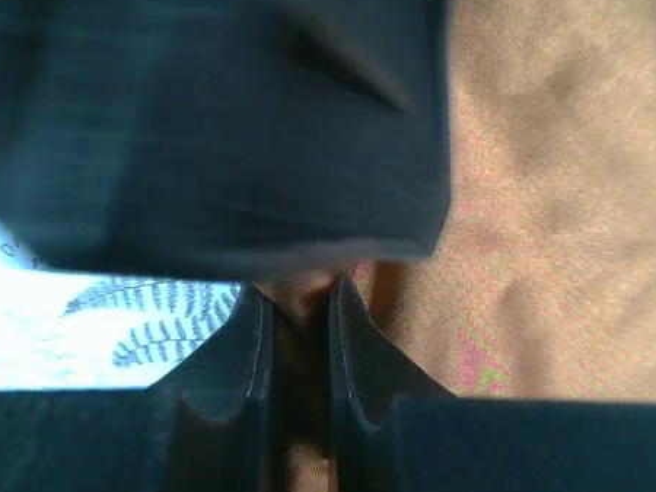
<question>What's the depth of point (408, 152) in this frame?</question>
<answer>3.6in</answer>
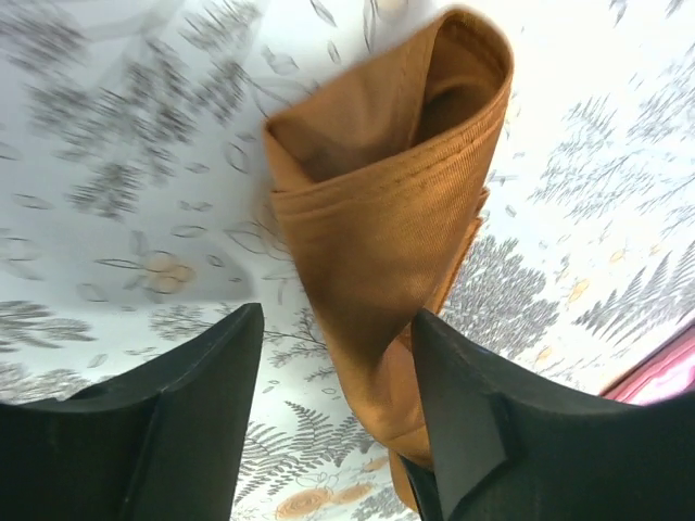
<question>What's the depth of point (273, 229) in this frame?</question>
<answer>5.6in</answer>
